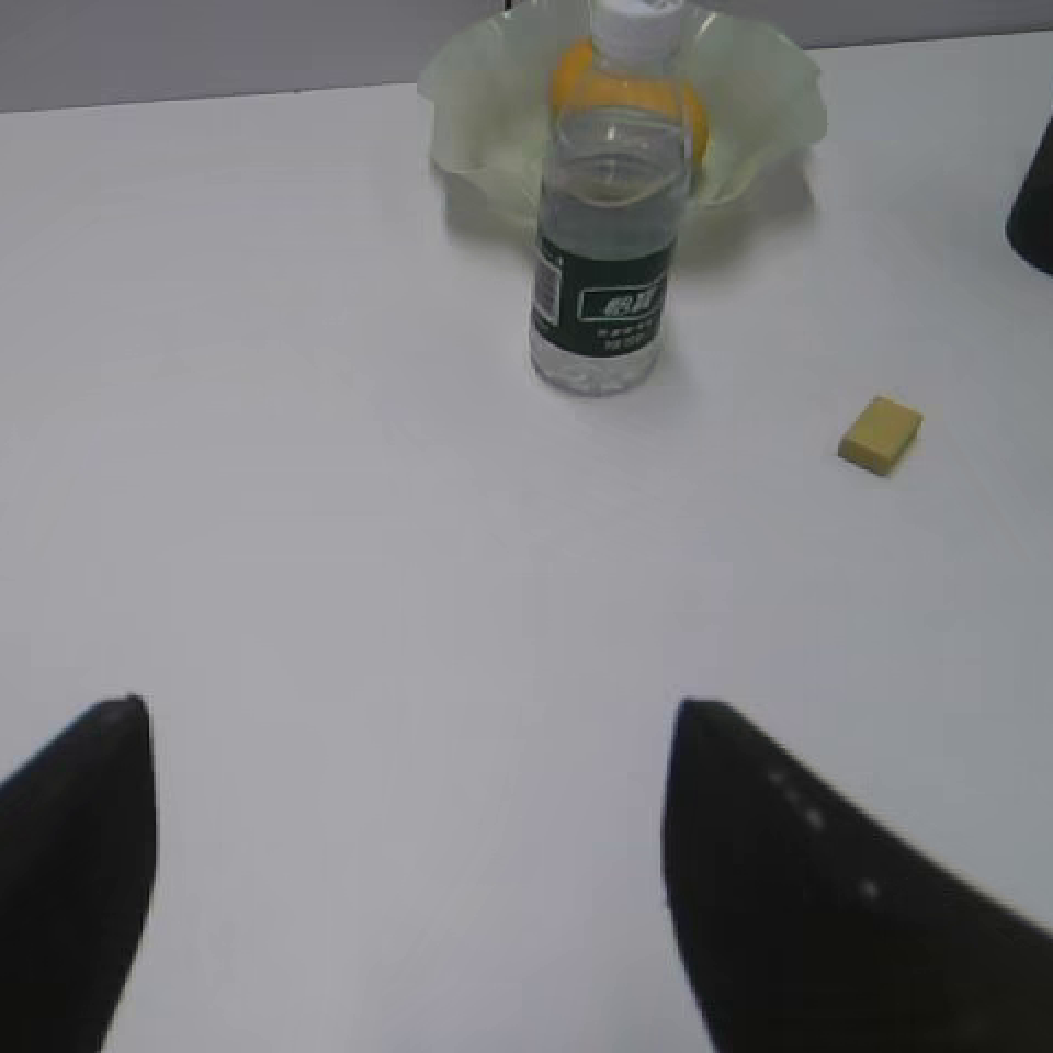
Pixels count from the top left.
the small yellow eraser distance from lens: 45.5 cm.
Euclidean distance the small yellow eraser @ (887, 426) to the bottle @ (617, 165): 16.1 cm.
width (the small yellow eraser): 2.3 cm.
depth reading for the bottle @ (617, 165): 41.5 cm.
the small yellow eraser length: 3.3 cm.
